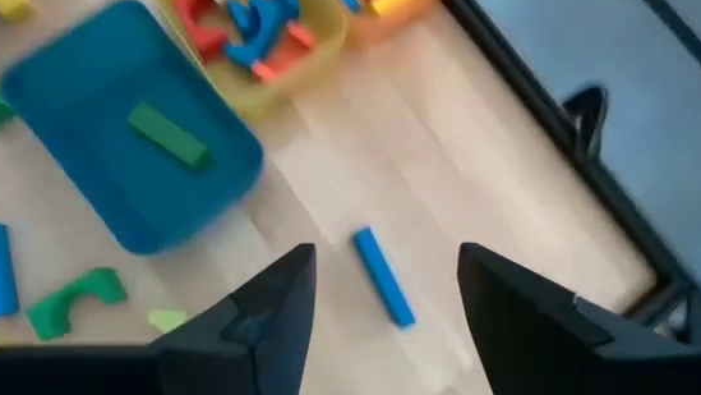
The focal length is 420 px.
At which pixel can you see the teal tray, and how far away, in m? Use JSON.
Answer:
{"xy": [82, 54], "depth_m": 0.347}

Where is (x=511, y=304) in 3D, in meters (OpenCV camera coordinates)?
(0.031, 0.021, 0.081)

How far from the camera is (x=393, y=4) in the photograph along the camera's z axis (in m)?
0.393

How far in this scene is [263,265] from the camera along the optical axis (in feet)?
1.224

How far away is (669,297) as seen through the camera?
385 millimetres

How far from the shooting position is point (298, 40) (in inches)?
15.01

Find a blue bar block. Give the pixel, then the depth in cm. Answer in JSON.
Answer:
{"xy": [381, 276], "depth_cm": 35.8}

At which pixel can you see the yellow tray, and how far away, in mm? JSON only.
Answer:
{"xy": [323, 53], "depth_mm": 346}

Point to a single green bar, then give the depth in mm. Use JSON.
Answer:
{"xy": [170, 138], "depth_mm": 368}

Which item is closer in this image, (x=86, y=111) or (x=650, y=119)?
(x=86, y=111)

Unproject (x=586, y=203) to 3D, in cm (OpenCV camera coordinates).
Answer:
(23.4, 0.6, 41.1)

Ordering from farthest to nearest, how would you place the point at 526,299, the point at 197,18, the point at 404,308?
the point at 197,18 > the point at 404,308 > the point at 526,299

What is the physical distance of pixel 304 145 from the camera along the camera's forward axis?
0.395 m

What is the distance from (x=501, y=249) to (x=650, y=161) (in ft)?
4.164

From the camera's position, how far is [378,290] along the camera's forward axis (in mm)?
376

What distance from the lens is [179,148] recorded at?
0.367 metres

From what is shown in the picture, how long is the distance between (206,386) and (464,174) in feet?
1.260

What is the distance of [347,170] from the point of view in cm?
39.5

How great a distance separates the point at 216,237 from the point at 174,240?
0.189 ft

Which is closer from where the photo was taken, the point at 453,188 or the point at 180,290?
the point at 180,290

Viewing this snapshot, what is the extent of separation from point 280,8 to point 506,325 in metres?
0.375
